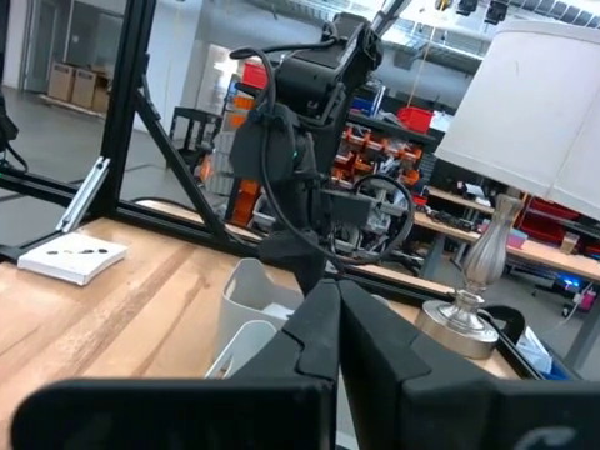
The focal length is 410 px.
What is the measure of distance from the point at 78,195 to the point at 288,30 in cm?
464.3

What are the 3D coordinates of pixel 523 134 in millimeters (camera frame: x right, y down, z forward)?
(281, -114, 509)

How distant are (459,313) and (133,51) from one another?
0.675 metres

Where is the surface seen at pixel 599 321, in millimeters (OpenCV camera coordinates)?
(1928, 625, 2597)

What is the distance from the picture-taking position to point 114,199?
0.715 meters

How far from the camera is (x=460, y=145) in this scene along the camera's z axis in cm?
57.5

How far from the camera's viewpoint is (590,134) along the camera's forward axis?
1.585ft

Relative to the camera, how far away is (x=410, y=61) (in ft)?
14.867

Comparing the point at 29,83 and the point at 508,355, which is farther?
the point at 29,83

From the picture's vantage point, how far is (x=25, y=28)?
4815 mm

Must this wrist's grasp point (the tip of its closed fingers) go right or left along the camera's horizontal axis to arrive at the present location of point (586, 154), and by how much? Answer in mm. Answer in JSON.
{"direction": "right", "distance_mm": 336}

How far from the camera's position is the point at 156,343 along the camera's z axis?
426 millimetres

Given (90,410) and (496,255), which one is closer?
(90,410)

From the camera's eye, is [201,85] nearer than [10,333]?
No

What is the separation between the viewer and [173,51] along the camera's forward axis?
4683 mm

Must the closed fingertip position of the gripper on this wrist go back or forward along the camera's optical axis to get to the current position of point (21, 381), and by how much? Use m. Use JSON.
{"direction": "forward", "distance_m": 0.215}

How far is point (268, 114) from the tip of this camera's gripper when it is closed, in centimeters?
32.5

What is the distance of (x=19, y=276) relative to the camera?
18.33 inches

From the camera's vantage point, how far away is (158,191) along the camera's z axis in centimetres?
334.7

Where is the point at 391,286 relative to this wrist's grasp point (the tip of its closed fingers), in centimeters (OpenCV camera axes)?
(16.6, 10.0, 66.7)

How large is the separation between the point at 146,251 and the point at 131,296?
14.9 cm

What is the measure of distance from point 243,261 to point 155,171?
3556mm

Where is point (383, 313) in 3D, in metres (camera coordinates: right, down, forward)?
(0.017, 0.018, 0.081)

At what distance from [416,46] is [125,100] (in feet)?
14.808

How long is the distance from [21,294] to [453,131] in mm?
594

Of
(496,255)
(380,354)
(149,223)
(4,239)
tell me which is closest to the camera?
(380,354)

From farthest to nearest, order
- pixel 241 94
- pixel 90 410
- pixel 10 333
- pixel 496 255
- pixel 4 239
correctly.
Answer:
pixel 241 94
pixel 4 239
pixel 496 255
pixel 10 333
pixel 90 410
